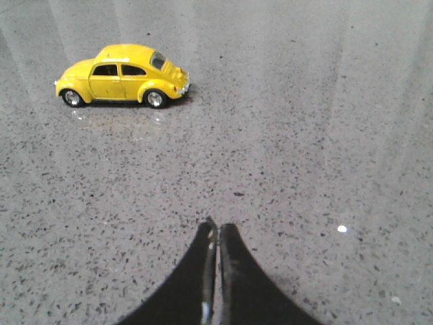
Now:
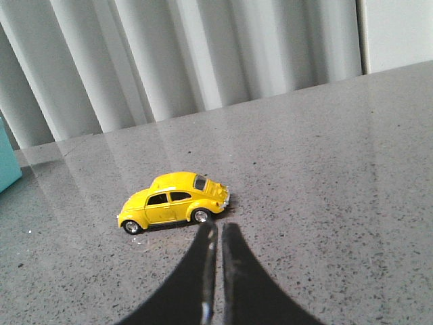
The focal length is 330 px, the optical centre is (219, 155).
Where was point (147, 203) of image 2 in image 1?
[93, 73]
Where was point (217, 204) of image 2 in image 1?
[175, 89]
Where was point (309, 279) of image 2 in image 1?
[261, 173]
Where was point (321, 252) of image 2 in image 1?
[278, 149]
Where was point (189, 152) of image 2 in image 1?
[148, 33]
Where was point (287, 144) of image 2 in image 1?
[259, 44]
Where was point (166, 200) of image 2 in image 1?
[116, 73]
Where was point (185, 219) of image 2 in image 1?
[135, 99]
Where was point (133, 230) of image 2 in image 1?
[74, 102]
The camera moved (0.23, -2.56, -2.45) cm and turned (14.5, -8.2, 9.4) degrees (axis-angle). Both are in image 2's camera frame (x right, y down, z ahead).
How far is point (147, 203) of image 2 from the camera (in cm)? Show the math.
Match in image 1: (93, 73)
Lens distortion: small
Without the rotation = (93, 73) rotated by (-14.5, 8.2, -9.4) degrees = (143, 176)
Shift in y = 176 - 203 = -27 px
Pixels from centre = 176 - 155 = 21 px
Depth = (focal length * move down - pixels from centre * move ahead) / shift = (330 * (-2.56) - 21 * (-2.45)) / (-27) = (-844.8 - (-51.45)) / (-27) = -793.35 / (-27) = 29.4 cm
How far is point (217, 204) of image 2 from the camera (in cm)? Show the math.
Match in image 1: (175, 89)
Lens distortion: small
Without the rotation = (175, 89) rotated by (-14.5, 8.2, -9.4) degrees = (220, 177)
Shift in y = 177 - 204 = -27 px
Pixels from centre = 177 - 155 = 22 px
Depth = (focal length * move down - pixels from centre * move ahead) / shift = (330 * (-2.56) - 22 * (-2.45)) / (-27) = (-844.8 - (-53.9)) / (-27) = -790.9 / (-27) = 29.3 cm
